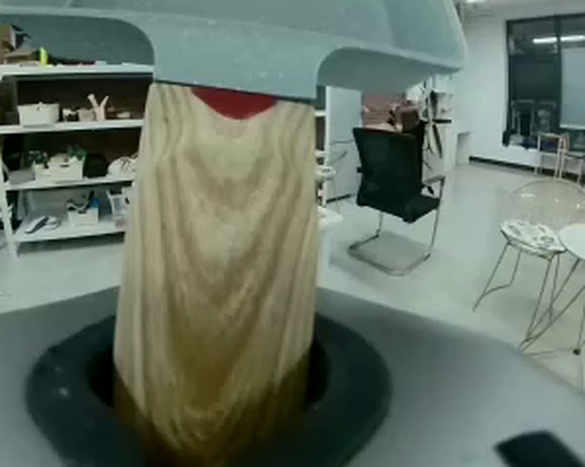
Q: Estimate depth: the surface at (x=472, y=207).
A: about 11.4 ft
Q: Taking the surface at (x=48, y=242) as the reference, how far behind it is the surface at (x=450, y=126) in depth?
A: about 8.5 ft
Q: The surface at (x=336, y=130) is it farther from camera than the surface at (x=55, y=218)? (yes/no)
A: yes
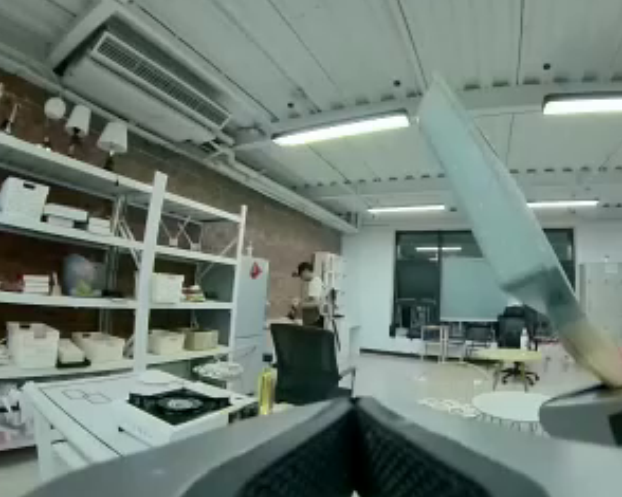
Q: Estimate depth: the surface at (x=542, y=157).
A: about 10.5 ft
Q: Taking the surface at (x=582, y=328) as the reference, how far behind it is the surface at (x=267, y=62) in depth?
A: about 7.1 ft
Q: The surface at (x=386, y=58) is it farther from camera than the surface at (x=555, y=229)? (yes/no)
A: no
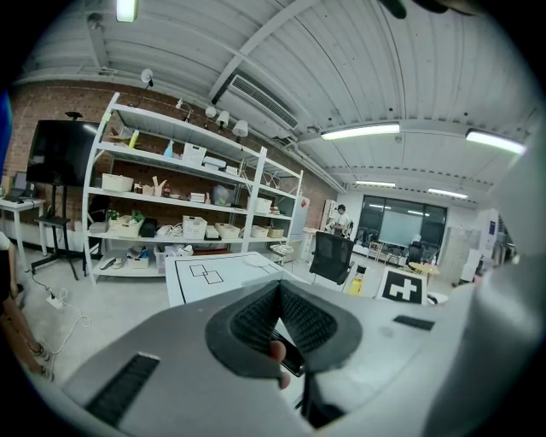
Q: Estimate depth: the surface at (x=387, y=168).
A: about 9.2 ft
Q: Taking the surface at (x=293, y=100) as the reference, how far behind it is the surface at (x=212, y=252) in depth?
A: about 1.9 ft
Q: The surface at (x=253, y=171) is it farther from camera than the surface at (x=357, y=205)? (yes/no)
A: no
